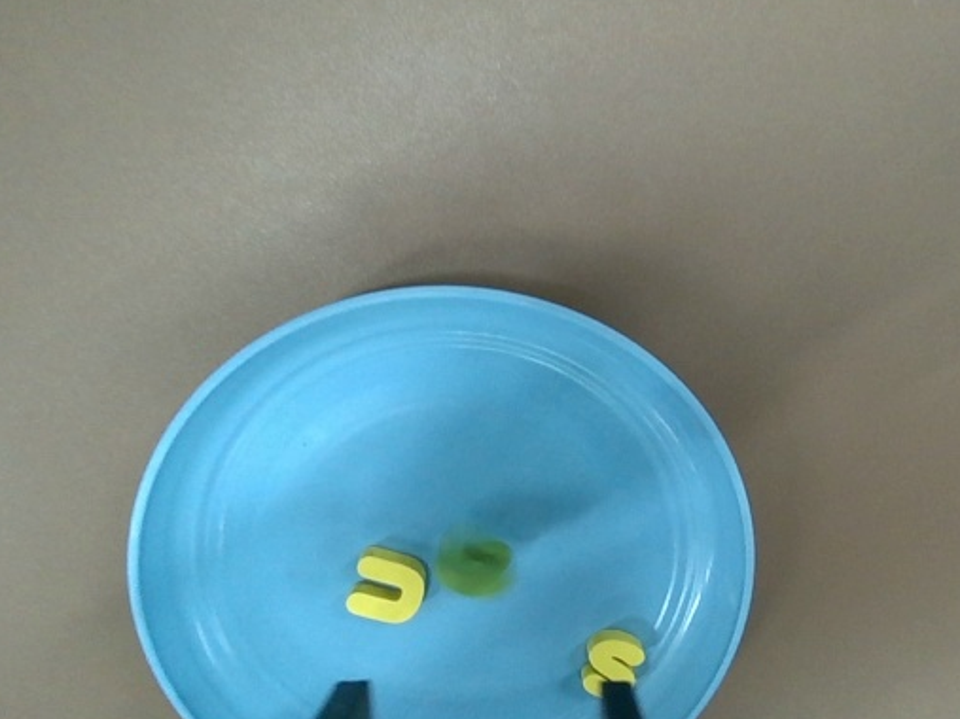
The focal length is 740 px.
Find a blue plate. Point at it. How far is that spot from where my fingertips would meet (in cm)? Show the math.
Where the fingertips would meet: pixel (484, 718), depth ≈ 16.4 cm
Blue plate: pixel (400, 419), depth ≈ 23.2 cm
Ahead = object depth − fingertip depth = 23.2 − 16.4 = 6.8 cm
Right of the fingertips ≈ -3.1 cm
Down from the fingertips ≈ -6.9 cm
Total distance = √(ahead² + right² + down²) = √(6.8² + (-3.1)² + (-6.9)²) = 10.2 cm
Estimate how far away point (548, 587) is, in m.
0.256
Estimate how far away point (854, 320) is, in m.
0.242
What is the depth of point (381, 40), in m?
0.203
